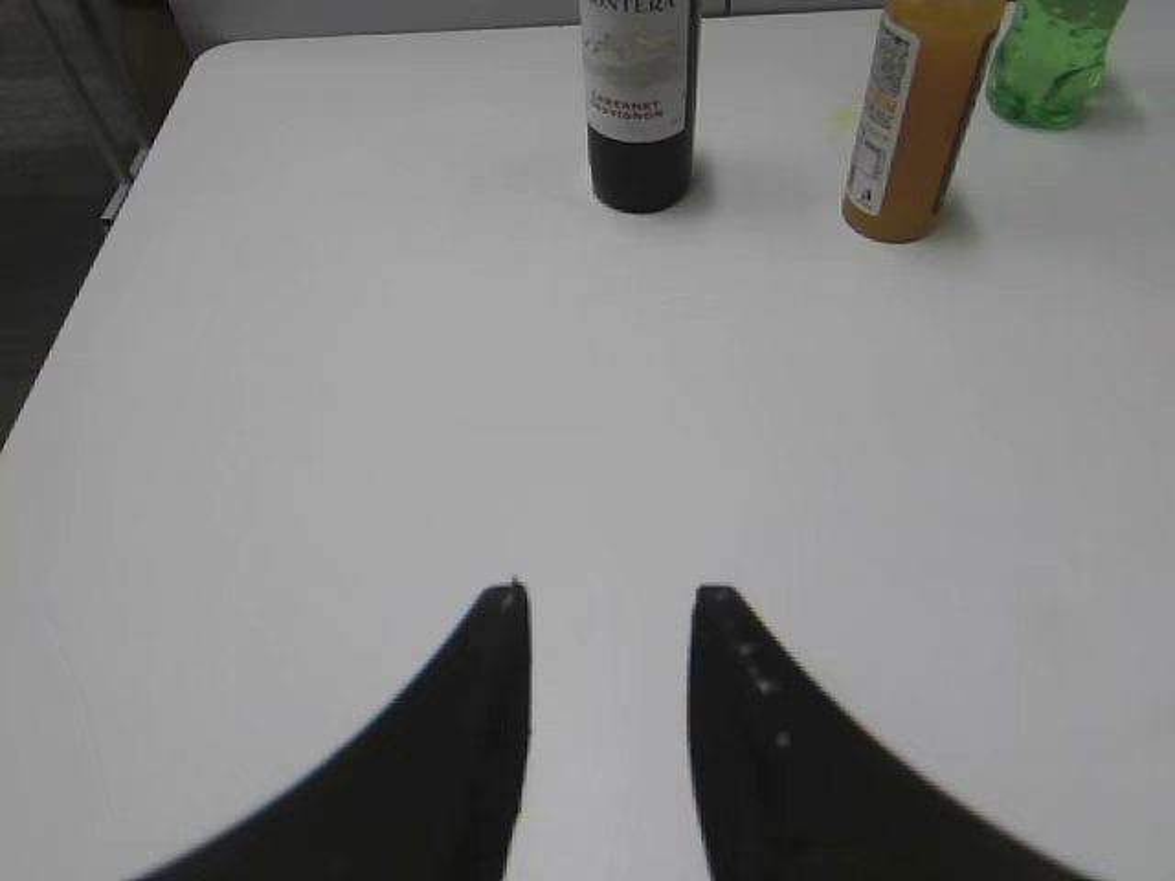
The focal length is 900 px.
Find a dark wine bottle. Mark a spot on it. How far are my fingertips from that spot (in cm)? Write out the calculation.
Where the fingertips would meet: pixel (609, 657), depth ≈ 12.0 cm
Dark wine bottle: pixel (637, 41), depth ≈ 43.4 cm
Forward = object depth − fingertip depth = 43.4 − 12.0 = 31.4 cm
Right of the fingertips ≈ 1.9 cm
Down from the fingertips ≈ -21.1 cm
Total distance = √(forward² + right² + down²) = √(31.4² + 1.9² + (-21.1)²) = 37.9 cm
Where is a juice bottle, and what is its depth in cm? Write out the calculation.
Location: (931, 50)
Edges: (865, 97), (966, 127)
Span in the image = √((966 − 865)² + (127 − 97)²) = 105 px
Physical span ≈ 5.1 cm
Depth = focal length × physical span ÷ span in the image = 900 × 5.1 ÷ 105 = 43.7 cm
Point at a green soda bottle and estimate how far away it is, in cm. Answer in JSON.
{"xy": [1051, 59], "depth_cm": 51.4}
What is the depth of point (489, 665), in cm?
9.4
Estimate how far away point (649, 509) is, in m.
0.397
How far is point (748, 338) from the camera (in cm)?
45.7
